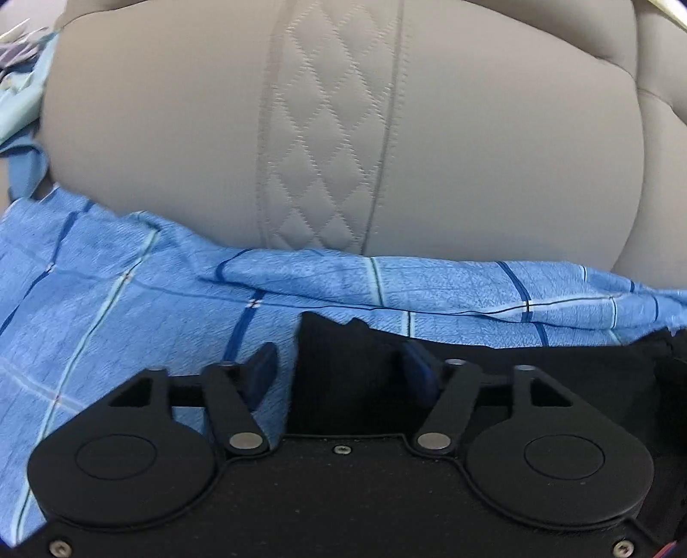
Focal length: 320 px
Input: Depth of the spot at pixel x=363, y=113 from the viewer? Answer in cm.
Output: 19.4 cm
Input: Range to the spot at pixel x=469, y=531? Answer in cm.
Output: 3.5 cm
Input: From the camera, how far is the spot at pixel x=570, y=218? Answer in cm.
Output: 22.0 cm
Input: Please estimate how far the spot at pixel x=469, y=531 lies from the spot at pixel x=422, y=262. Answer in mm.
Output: 180 mm
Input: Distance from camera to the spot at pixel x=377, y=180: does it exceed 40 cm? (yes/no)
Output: no
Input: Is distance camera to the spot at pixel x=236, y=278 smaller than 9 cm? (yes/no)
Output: no
